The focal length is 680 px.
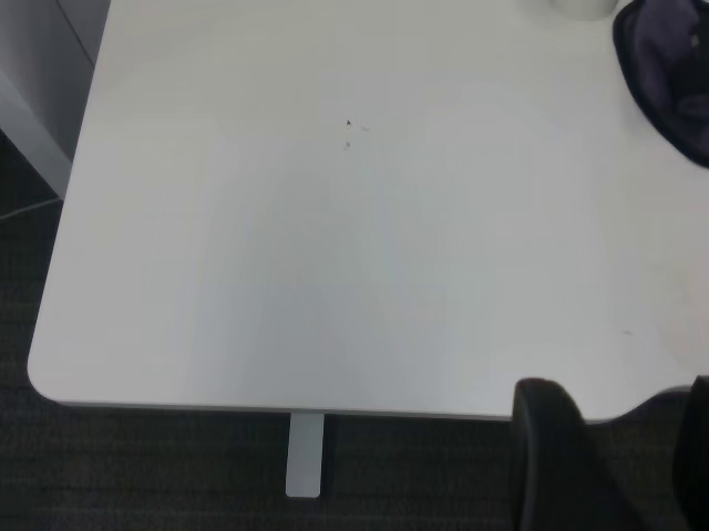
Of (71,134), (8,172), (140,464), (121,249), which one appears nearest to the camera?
(121,249)

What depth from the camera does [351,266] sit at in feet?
1.68

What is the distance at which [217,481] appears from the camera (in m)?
1.30

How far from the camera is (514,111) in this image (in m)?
0.56

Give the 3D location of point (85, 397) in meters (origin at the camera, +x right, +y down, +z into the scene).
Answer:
(-0.192, 0.087, 0.477)

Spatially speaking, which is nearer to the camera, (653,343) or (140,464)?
(653,343)

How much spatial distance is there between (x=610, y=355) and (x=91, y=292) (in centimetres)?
38.0

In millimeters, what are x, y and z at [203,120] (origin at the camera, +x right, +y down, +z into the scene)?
(-132, -128, 566)

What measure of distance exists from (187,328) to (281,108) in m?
0.20

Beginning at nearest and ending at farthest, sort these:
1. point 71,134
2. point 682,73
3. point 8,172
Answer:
point 682,73 < point 71,134 < point 8,172

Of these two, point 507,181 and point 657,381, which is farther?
point 507,181

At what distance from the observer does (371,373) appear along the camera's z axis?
0.48 metres

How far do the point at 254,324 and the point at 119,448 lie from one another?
38.02 inches

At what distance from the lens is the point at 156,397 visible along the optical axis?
1.562 ft

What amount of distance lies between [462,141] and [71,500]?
1.11 m

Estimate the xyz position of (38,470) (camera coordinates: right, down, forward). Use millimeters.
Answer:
(-620, 378, 1313)

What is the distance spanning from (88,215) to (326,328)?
21.0cm

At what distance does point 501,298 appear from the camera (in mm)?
499

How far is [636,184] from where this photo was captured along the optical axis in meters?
0.53

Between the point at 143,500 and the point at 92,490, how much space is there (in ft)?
0.33

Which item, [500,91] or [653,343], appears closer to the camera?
[653,343]

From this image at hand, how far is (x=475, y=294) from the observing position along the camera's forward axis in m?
0.50

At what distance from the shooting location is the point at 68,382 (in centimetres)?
48.2
